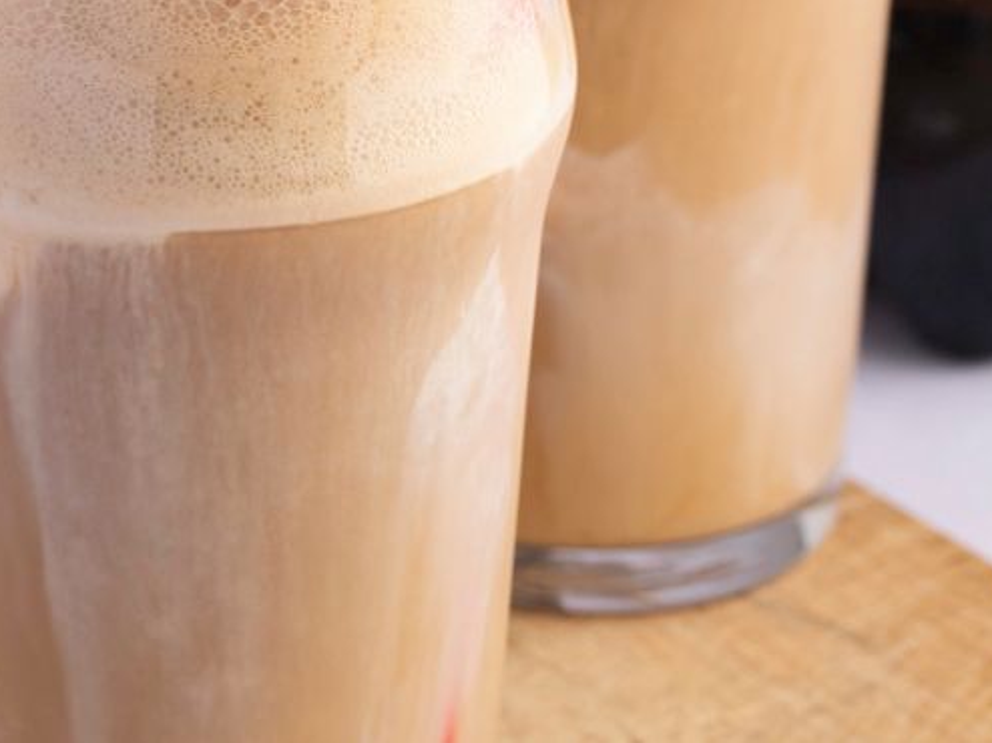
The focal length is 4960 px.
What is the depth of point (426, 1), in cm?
58.9
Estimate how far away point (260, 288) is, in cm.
59.6
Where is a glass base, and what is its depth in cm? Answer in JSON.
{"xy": [669, 565], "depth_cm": 72.5}
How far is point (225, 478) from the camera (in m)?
0.61
